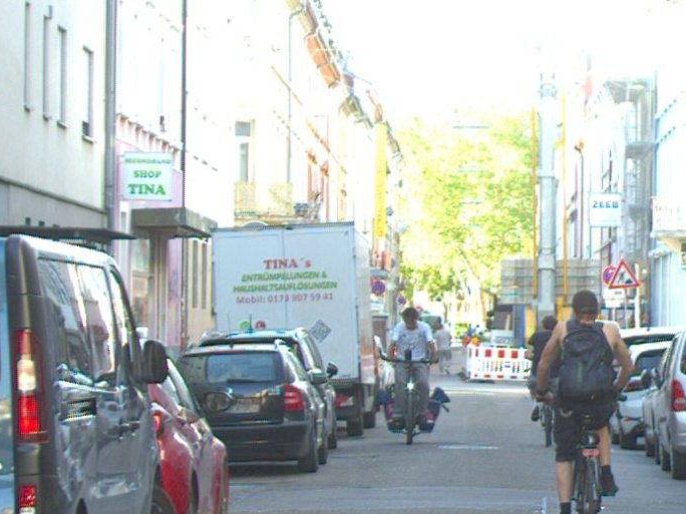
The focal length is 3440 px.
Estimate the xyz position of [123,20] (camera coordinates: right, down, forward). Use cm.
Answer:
(-341, -366, 5377)

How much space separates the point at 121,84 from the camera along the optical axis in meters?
54.3

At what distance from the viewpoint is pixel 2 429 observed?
1474 centimetres

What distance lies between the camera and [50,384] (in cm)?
1474

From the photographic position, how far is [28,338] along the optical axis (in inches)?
582

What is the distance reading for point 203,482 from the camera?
20.4 m

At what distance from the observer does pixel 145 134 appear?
189 feet

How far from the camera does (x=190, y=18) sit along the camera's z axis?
65059 millimetres

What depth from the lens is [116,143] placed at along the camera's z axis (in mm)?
53318

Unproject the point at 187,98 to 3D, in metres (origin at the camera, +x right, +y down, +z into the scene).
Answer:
(-2.90, -2.92, 64.03)

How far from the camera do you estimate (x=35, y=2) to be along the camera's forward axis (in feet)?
144
